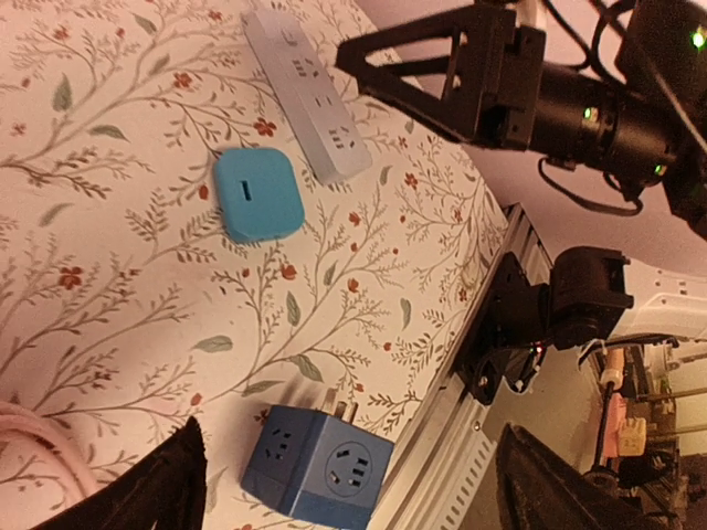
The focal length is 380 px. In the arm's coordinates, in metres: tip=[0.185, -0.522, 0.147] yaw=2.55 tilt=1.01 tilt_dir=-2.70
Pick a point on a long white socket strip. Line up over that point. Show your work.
Long white socket strip: pixel (333, 144)
Where the gripper would land: (202, 416)
Error right in the image ≈ 0.065 m
Error up in the image ≈ 0.199 m
Image right, in the arm's axes = (cos(yaw), sin(yaw)) = (cos(2.55), sin(2.55)) = (-0.830, 0.558)
Image up, in the arm's axes = (-sin(yaw), cos(yaw)) = (-0.558, -0.830)
Move = error right × image right + error up × image up = 0.065 × (-0.830, 0.558) + 0.199 × (-0.558, -0.830) = (-0.165, -0.129) m
New position = tip + move = (0.185, -0.522) + (-0.165, -0.129) = (0.020, -0.651) m
Distance to move = √((-0.165)² + (-0.129)²) = 0.209 m
Lined up already (within 0.02 m)? 0.209 ≥ 0.02, so no
